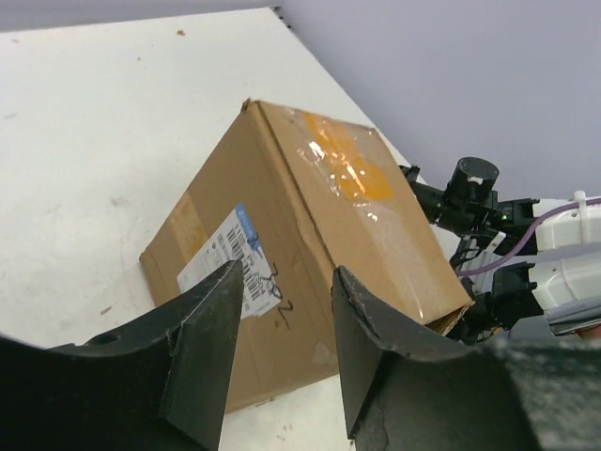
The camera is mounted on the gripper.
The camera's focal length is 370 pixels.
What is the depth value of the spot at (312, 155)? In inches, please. 9.7
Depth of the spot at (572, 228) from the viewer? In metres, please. 0.507
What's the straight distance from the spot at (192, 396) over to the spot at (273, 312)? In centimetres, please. 15.5
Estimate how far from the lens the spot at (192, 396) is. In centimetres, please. 8.6
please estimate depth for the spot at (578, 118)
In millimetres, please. 705
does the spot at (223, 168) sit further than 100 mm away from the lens Yes.
